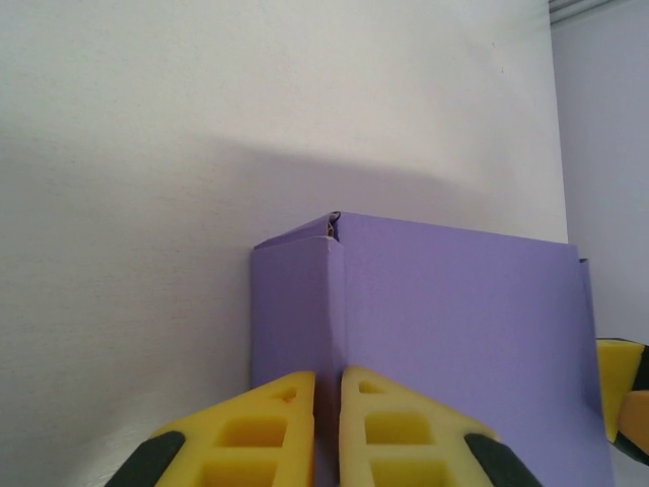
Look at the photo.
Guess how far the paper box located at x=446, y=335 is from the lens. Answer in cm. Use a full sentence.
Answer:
In camera coordinates, the paper box located at x=446, y=335 has a depth of 12.0cm.
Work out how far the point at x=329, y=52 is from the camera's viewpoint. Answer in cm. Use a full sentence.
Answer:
The point at x=329, y=52 has a depth from the camera of 16.4cm.
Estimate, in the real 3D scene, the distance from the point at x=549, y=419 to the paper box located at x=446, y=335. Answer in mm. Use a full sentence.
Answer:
The paper box located at x=446, y=335 lies at a distance from the point at x=549, y=419 of about 73mm.
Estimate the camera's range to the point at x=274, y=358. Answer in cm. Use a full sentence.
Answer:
Seen from the camera, the point at x=274, y=358 lies at a depth of 10.6cm.
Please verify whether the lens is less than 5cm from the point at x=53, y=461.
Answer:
no
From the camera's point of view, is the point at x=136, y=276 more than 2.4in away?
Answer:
yes
